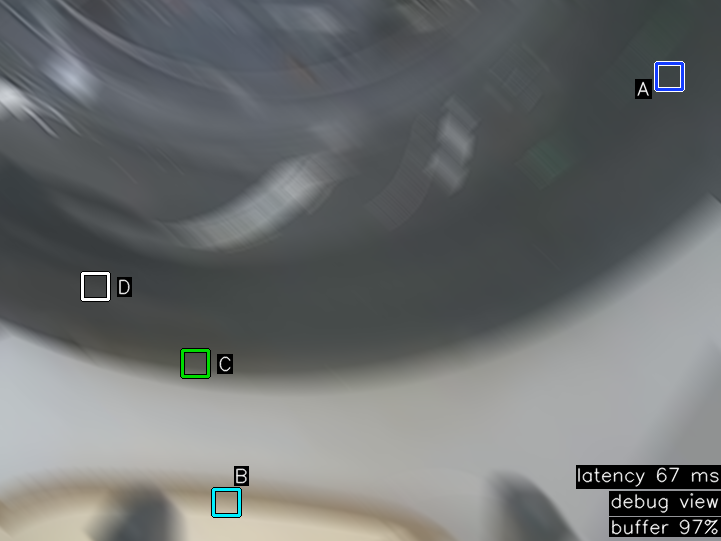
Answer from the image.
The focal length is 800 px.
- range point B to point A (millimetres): 291
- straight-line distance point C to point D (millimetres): 56
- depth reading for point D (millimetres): 342
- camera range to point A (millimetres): 298
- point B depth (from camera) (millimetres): 413
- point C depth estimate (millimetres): 361
